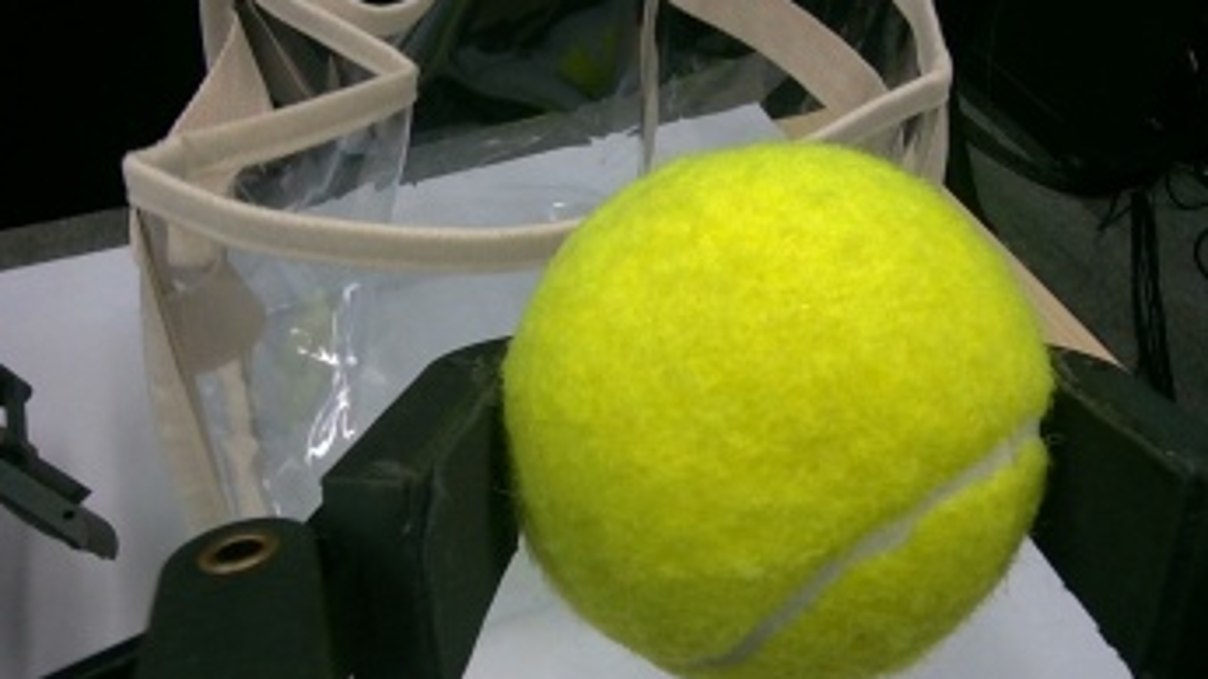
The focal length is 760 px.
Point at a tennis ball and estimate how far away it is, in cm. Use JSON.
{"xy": [779, 379], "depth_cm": 7.1}
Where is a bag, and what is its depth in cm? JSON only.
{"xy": [618, 61], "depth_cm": 38.1}
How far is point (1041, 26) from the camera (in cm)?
154.5
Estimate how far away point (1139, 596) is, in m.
0.074
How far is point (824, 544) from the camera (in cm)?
7.2
